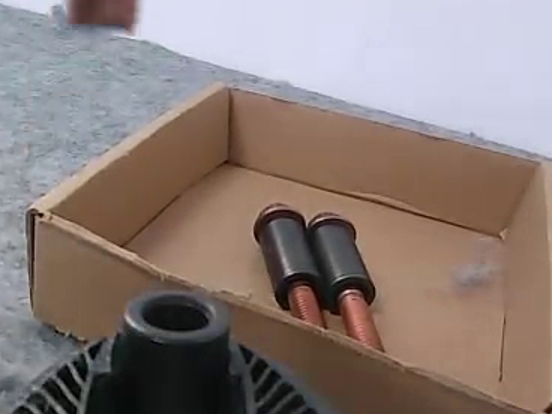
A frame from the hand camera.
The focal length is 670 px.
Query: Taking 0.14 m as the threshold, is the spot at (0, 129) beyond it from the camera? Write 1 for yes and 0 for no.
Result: 1
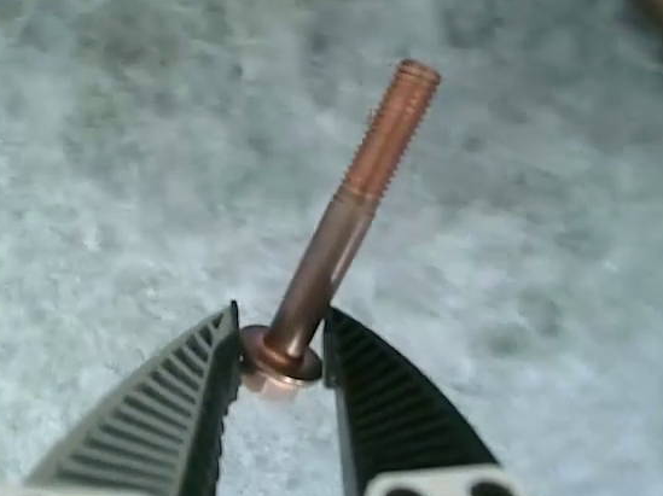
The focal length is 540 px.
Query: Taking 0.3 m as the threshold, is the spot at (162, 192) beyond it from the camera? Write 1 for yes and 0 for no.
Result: 0
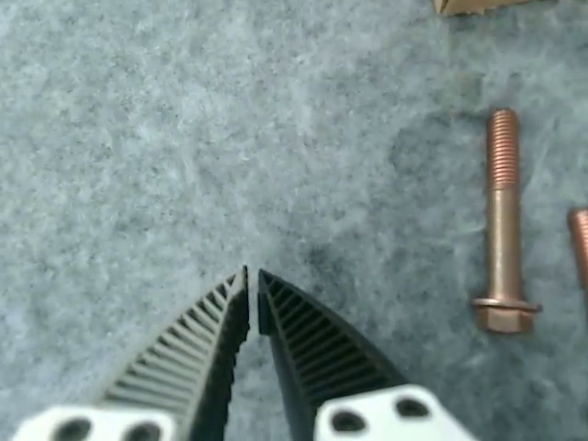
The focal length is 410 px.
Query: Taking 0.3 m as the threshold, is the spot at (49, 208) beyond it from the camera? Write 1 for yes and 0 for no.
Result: 0
